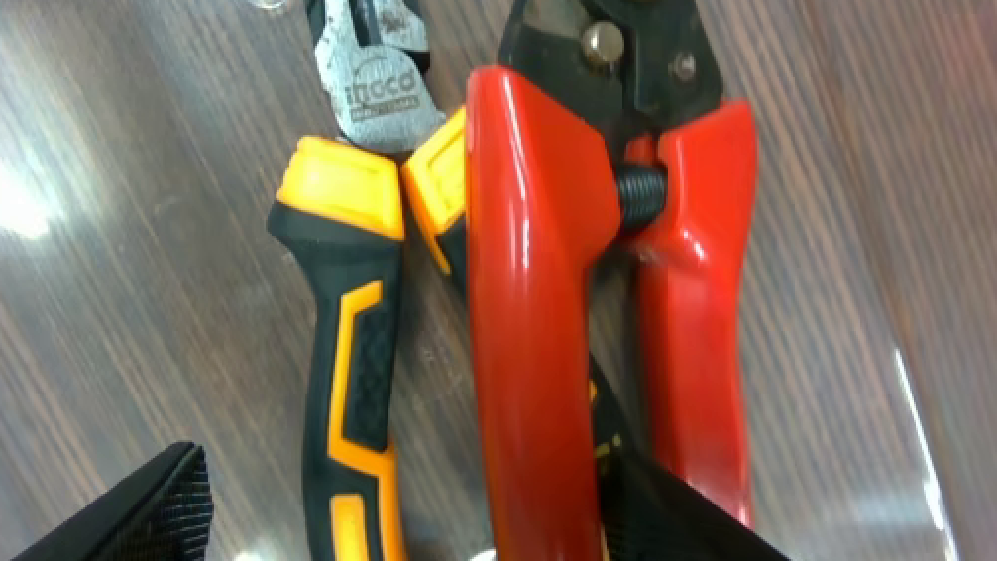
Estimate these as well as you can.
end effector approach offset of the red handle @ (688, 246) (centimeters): 1.5
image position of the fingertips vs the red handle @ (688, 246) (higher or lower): lower
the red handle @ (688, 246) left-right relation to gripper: right
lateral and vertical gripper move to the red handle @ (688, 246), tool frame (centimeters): right 4.2, up 3.1
